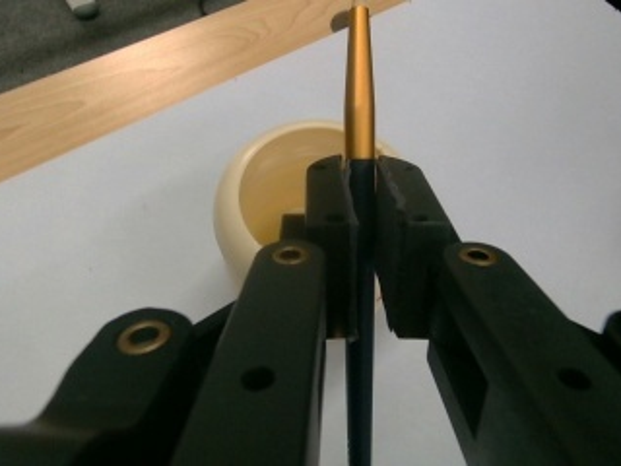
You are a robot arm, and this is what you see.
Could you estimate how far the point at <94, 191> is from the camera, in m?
It's 0.302 metres away.
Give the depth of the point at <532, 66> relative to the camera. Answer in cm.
About 38.2 centimetres.
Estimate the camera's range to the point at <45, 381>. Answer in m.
The camera is 0.247 metres from the point at <45, 381>.
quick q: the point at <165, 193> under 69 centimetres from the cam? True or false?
true
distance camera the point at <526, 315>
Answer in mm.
Roughly 62 millimetres from the viewpoint.
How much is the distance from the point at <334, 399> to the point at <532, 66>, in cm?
I get 34.7 centimetres.
